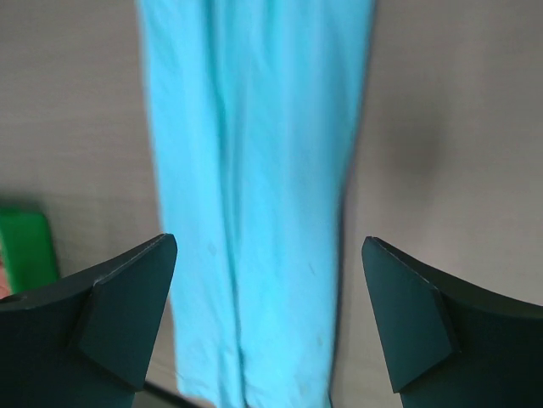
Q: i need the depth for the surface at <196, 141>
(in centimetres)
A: 29.0 centimetres
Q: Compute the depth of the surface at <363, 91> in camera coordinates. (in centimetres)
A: 21.5 centimetres
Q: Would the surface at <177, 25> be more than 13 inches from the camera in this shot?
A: no
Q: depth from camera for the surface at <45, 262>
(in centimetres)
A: 44.5 centimetres
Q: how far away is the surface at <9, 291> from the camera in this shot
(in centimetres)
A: 41.7 centimetres
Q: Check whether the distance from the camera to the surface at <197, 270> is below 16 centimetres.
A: no
